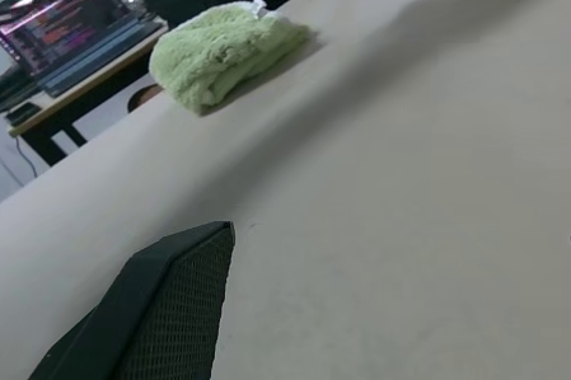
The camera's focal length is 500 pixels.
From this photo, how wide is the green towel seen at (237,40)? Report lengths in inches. about 5.2 in
